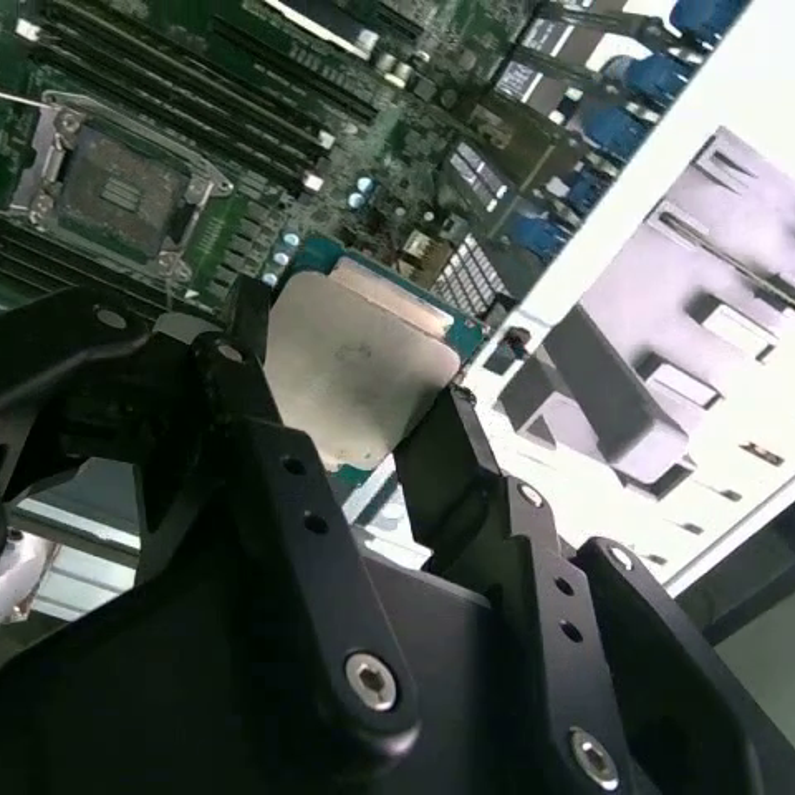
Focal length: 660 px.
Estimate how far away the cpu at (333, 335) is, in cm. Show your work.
True size ≈ 4.2 cm
Endpoints: (277, 288), (423, 411)
Apparent size = √((423 − 277)² + (411 − 288)²) = 191 px
Distance = focal length × true size ÷ apparent size = 660 × 4.2 ÷ 191 = 14.5 cm
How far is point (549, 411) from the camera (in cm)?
44.7
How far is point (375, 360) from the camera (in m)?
0.140
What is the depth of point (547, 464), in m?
0.481
